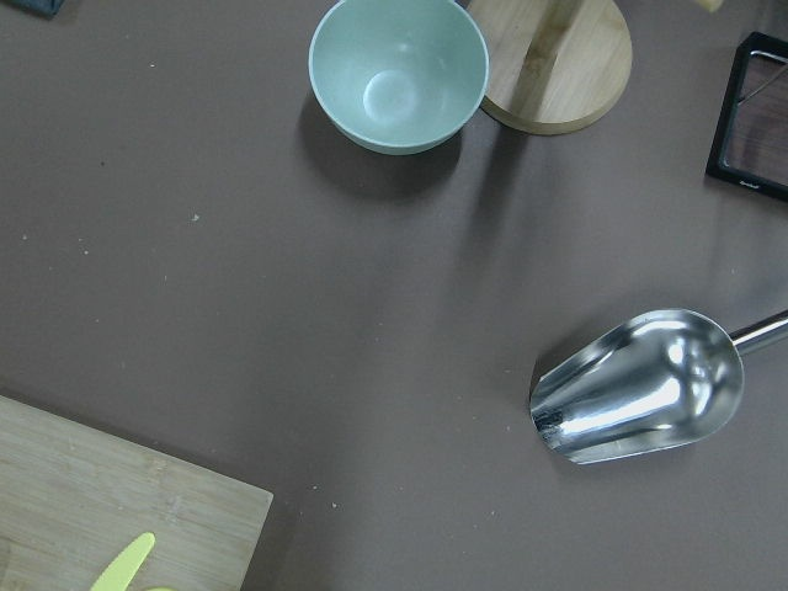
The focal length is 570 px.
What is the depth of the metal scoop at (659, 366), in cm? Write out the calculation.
Physical size ≈ 9.7 cm
Endpoints: (648, 312), (676, 446)
Apparent size = √((676 − 648)² + (446 − 312)²) = 137 px
Depth = focal length × physical size ÷ apparent size = 570 × 9.7 ÷ 137 = 40.4 cm
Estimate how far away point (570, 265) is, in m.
0.459
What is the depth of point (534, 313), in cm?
45.1
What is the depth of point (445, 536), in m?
0.421
